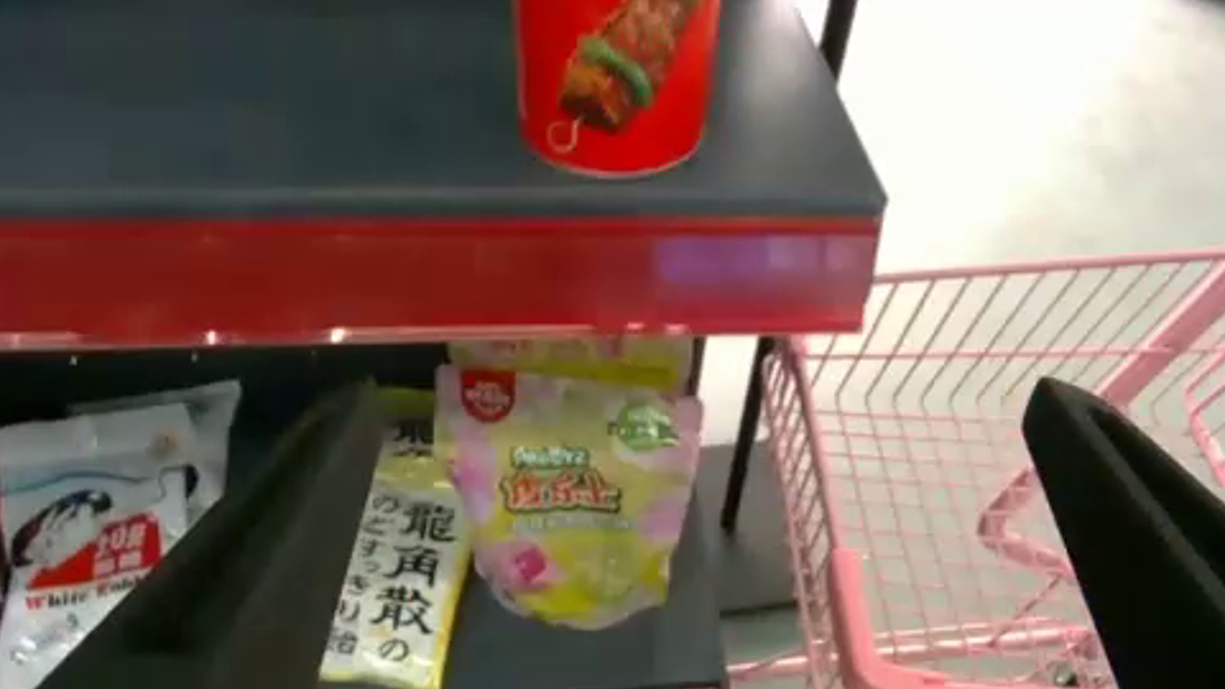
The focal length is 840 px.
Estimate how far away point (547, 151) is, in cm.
28.6
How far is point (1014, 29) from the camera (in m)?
2.574
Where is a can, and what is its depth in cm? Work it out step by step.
Pixel: (613, 31)
Edge pixels: (519, 76), (710, 76)
Span in the image = 710 - 519 = 191 px
Actual span ~ 6.2 cm
Depth = focal length * actual span / span in the image = 840 * 6.2 / 191 = 27.3 cm
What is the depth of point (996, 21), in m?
2.593
